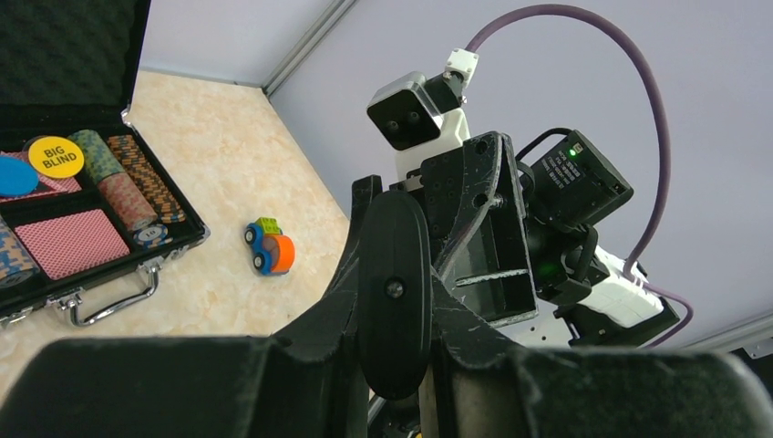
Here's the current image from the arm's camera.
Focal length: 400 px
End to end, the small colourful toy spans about 10 cm.
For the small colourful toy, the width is 7 cm.
